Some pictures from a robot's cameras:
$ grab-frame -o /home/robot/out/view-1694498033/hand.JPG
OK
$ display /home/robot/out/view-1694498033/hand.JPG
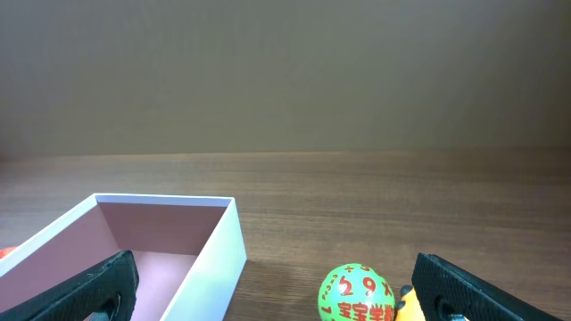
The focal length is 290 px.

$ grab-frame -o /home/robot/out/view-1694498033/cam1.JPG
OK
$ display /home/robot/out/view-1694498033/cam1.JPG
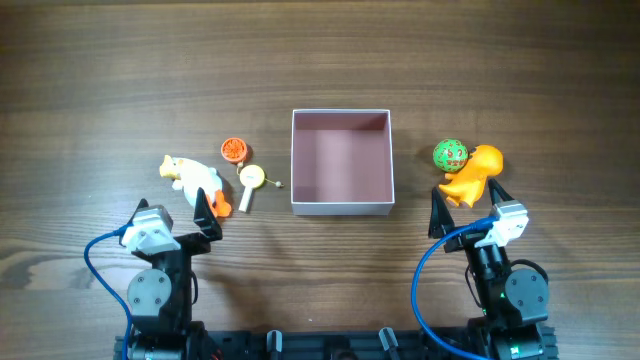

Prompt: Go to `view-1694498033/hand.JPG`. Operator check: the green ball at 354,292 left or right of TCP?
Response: right

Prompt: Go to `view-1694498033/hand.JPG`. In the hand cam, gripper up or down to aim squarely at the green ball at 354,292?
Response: down

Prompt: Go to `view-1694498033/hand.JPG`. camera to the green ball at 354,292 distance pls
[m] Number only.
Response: 0.228

